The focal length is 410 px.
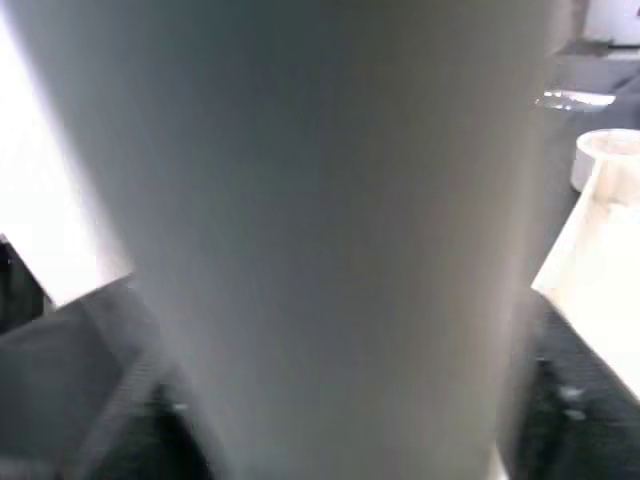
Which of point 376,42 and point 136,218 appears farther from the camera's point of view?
point 136,218

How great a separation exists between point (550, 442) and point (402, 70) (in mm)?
62

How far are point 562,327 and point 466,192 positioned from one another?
1.51 inches

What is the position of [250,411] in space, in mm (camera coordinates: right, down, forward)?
(-11, 27, 65)

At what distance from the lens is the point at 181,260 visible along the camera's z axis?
65mm

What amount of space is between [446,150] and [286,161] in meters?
0.02

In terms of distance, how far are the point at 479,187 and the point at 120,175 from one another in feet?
0.17

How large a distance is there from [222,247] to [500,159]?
0.127ft

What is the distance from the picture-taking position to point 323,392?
59 millimetres

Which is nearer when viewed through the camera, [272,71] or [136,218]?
[272,71]

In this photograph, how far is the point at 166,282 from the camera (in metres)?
0.07

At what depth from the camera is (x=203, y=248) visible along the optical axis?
61 millimetres

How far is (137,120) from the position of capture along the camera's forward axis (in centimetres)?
5.7

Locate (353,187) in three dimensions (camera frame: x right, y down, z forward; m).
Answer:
(0.004, -0.006, 0.048)

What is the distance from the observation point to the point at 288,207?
0.05m

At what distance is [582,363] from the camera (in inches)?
2.51

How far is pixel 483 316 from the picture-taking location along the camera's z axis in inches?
2.17

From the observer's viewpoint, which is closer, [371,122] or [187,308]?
[371,122]

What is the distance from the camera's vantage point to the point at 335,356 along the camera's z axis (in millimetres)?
56

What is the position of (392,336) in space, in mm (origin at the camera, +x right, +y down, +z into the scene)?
(10, 13, 55)

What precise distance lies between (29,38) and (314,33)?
27 millimetres
